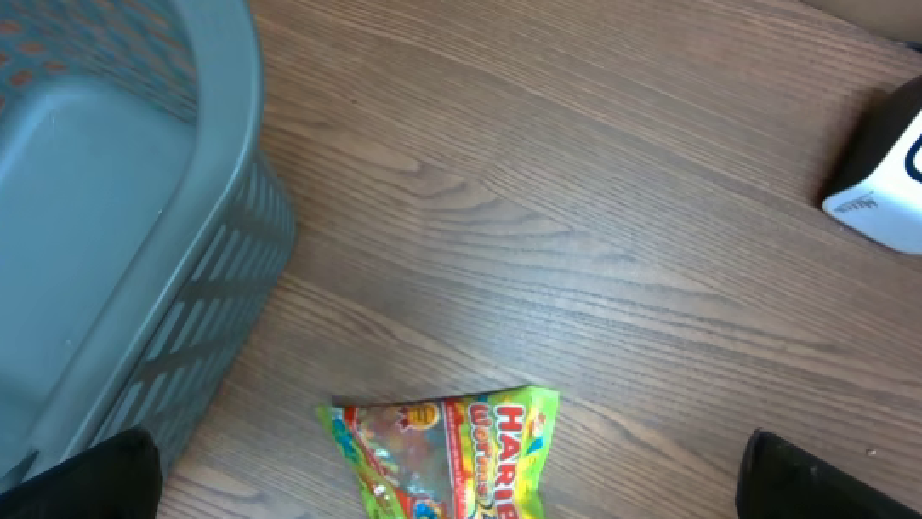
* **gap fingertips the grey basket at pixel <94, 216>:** 44 cm.
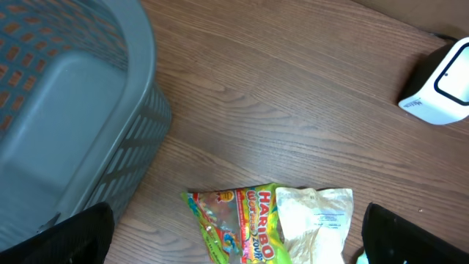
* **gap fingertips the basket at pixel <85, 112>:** 43 cm.
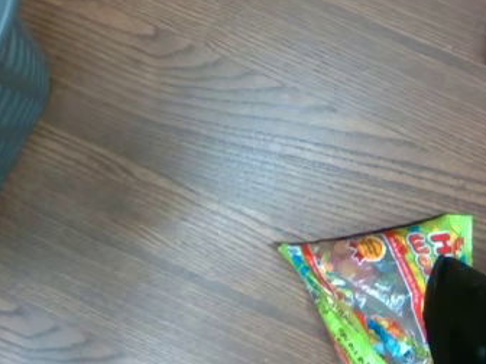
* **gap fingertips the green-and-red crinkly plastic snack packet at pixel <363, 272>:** 39 cm.
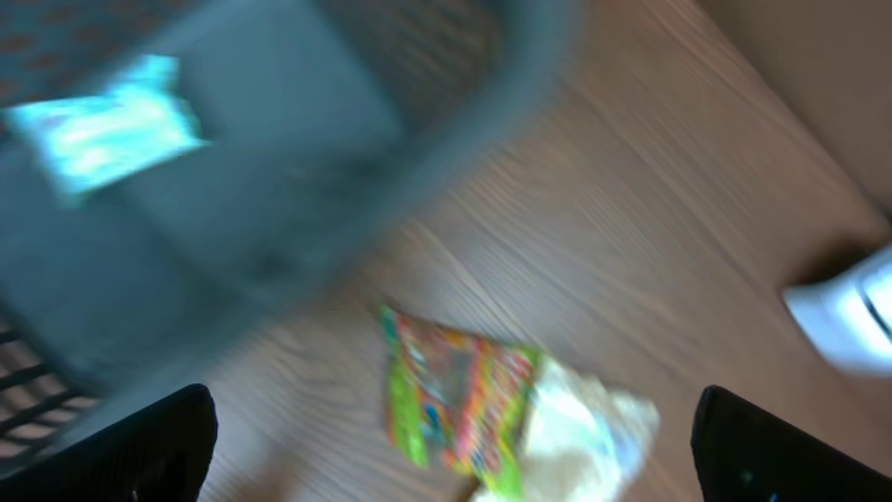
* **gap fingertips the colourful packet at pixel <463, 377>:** 32 cm.
